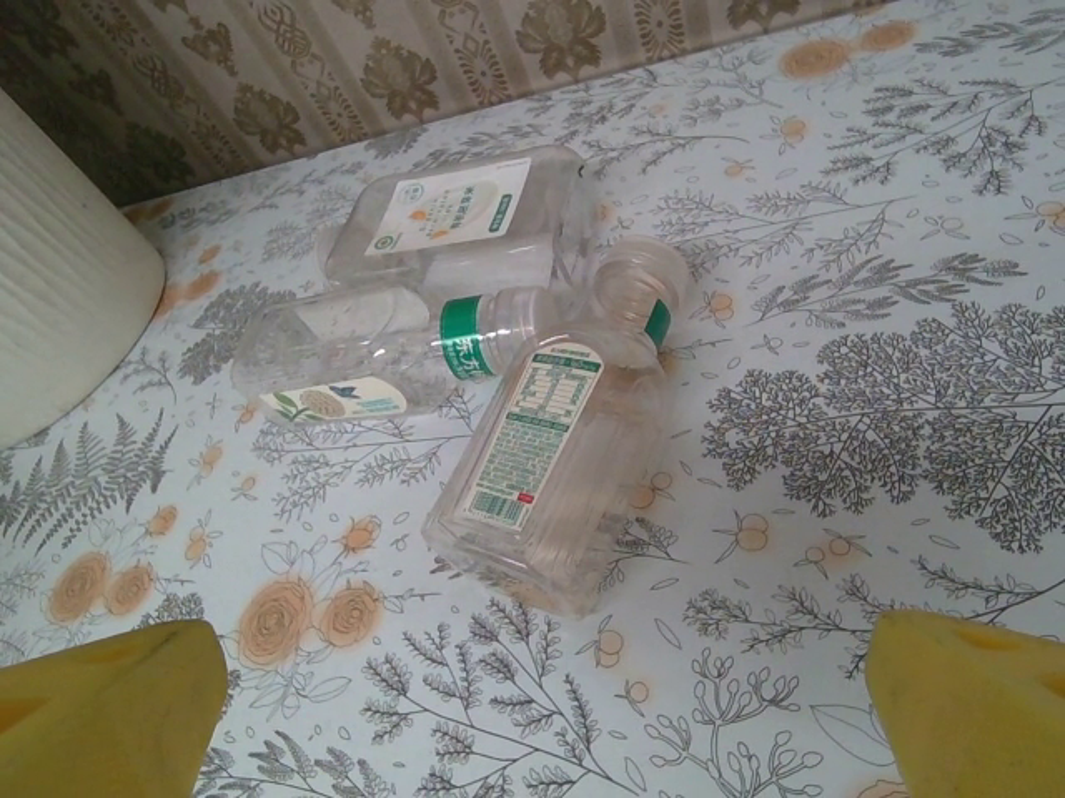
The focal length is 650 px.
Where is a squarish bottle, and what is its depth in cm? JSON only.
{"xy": [526, 516], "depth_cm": 21.8}
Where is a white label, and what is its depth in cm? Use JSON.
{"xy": [468, 203], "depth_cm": 34.5}
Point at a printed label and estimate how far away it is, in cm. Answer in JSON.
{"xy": [363, 398], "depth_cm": 31.6}
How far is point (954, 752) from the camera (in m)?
0.076
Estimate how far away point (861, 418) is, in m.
0.256
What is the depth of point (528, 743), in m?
0.232
